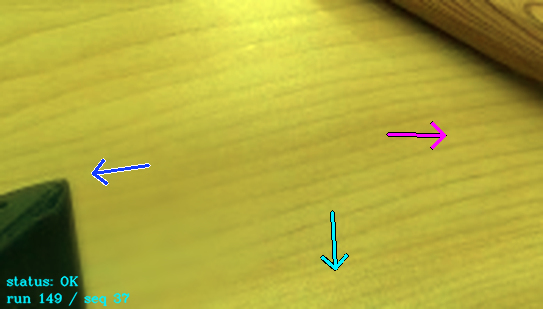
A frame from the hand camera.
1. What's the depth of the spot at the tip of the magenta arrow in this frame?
148 millimeters
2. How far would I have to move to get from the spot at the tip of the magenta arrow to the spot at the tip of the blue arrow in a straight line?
83 millimeters
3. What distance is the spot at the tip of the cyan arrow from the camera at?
123 millimeters
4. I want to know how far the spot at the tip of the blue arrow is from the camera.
133 millimeters
